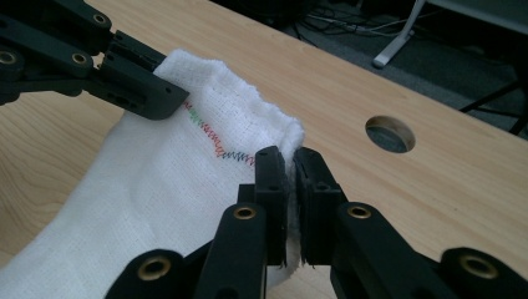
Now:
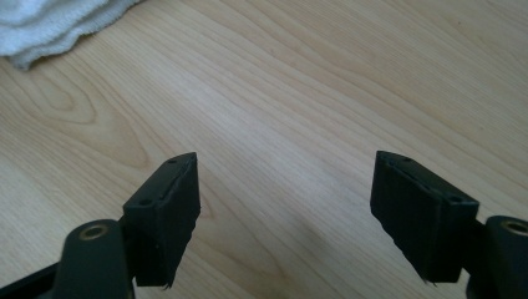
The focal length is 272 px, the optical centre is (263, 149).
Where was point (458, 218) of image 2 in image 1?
on the gripper
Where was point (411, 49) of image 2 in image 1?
out of view
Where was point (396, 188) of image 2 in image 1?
on the gripper
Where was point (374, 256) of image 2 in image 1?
out of view
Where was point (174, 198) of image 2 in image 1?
on the gripper
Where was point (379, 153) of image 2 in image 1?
on the gripper
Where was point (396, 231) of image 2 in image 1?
on the gripper
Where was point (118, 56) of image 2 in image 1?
out of view
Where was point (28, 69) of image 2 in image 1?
out of view
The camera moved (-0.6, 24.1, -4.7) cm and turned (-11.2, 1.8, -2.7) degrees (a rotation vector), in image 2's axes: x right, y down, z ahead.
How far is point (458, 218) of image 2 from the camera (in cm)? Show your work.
In image 1: it moves with the camera, so can't triangulate
Depth by eye ≈ 6.5 cm
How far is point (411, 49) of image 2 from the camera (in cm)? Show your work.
In image 1: out of view, so can't triangulate
Depth by eye ≈ 19.6 cm
